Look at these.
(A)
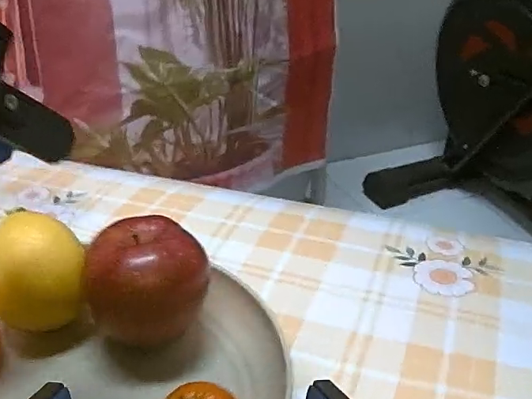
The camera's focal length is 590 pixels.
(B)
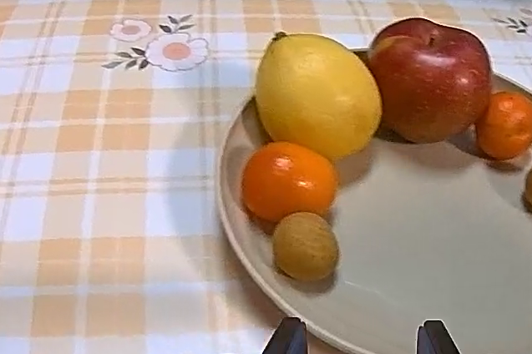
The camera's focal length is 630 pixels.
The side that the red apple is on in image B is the right.
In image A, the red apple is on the left.
